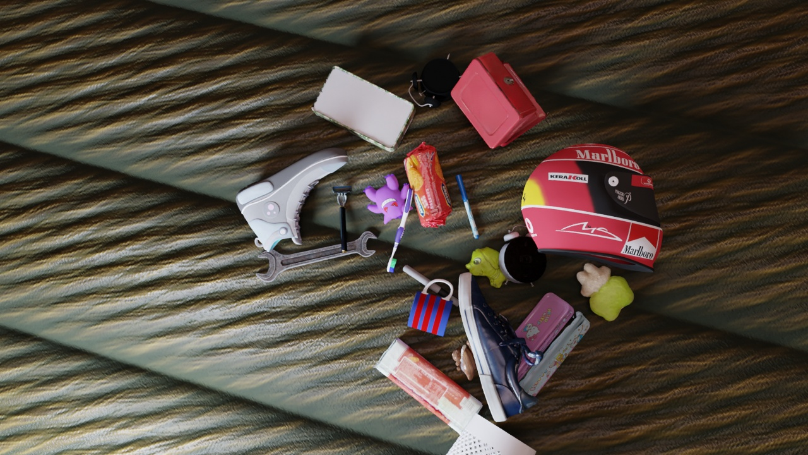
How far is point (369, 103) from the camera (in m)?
1.224
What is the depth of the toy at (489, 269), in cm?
120.3
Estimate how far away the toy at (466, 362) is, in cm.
118.6
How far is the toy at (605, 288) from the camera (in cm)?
117.5
